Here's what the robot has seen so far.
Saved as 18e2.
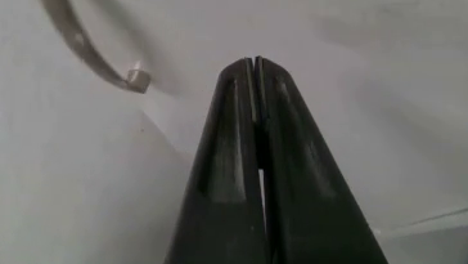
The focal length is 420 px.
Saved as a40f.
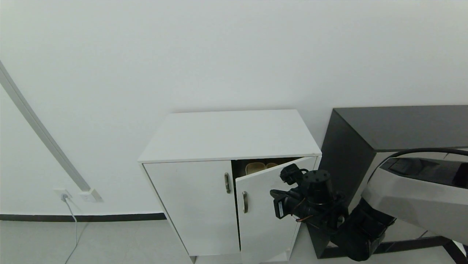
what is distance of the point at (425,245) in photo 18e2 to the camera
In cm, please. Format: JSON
{"answer_cm": 86}
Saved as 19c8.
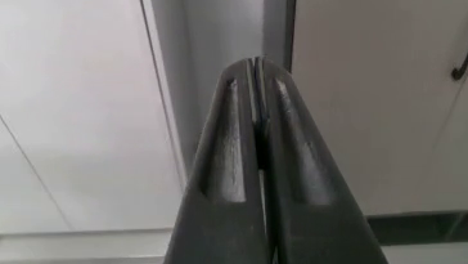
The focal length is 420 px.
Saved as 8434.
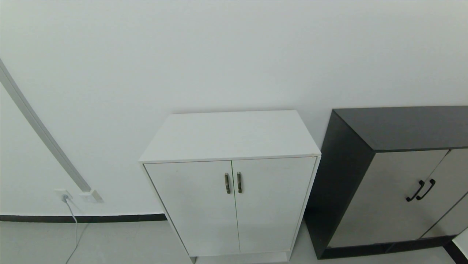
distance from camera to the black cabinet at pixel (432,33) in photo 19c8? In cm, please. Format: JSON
{"answer_cm": 66}
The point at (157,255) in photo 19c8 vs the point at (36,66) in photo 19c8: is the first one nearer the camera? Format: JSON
{"answer": false}
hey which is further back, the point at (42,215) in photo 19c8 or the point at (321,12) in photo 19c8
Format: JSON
{"answer": "point at (42,215) in photo 19c8"}
